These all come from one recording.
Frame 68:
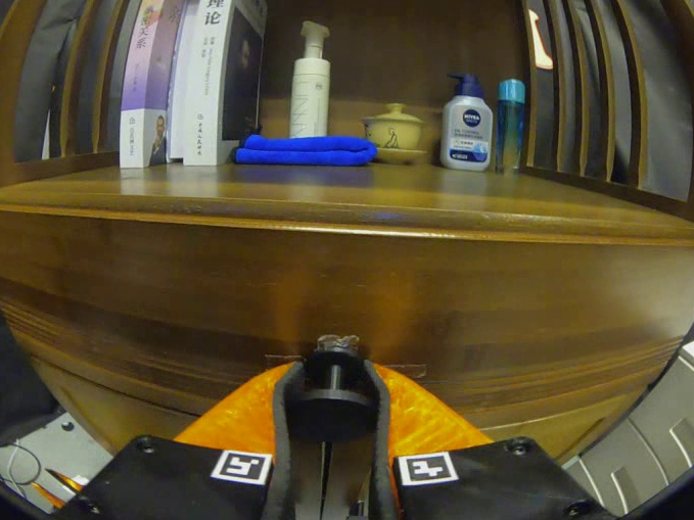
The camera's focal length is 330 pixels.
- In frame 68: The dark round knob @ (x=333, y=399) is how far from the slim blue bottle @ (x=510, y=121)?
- About 0.409 m.
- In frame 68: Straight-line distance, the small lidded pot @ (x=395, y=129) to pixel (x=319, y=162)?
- About 0.115 m.
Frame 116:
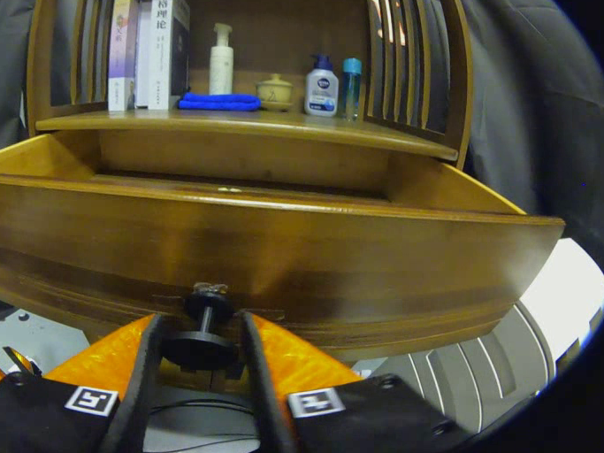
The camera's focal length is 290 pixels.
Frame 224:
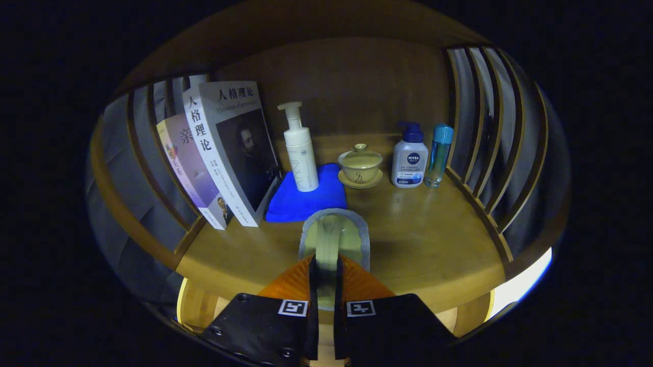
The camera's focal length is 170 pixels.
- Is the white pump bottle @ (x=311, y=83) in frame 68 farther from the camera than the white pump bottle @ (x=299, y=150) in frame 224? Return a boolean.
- True
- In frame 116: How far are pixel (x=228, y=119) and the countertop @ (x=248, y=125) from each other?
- About 0.031 m.
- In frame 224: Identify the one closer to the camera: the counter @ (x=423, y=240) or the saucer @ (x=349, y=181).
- The counter.
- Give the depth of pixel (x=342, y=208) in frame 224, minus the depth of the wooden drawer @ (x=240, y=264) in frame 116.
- 0.121 m.
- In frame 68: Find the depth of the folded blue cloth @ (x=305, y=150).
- About 0.304 m.
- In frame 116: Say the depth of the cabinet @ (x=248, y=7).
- About 0.454 m.
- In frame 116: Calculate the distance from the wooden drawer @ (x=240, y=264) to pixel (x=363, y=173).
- About 0.375 m.
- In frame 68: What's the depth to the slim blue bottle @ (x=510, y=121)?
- About 0.352 m.
